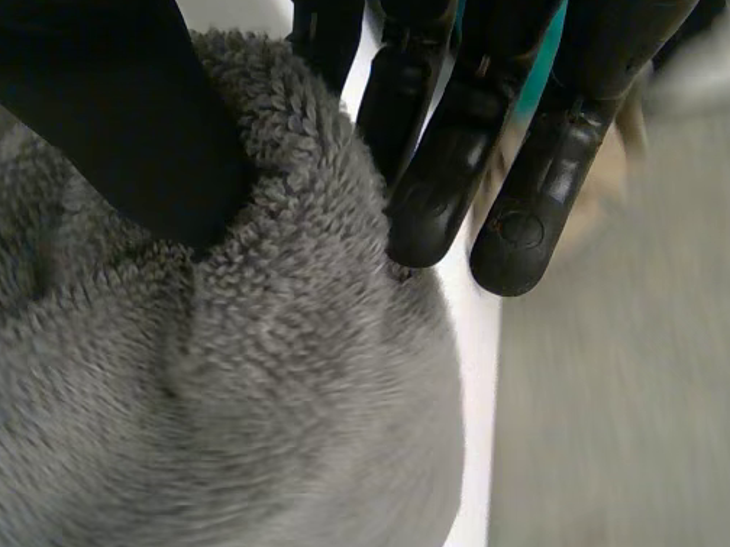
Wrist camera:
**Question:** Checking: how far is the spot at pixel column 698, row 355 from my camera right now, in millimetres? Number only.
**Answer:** 650

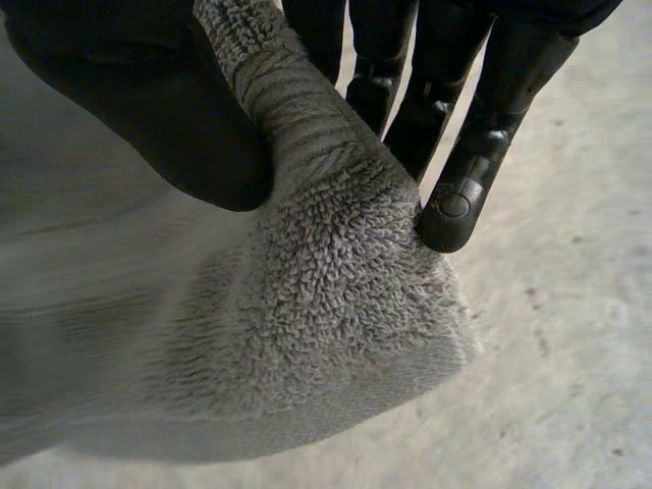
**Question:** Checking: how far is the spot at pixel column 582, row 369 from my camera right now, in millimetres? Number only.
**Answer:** 584

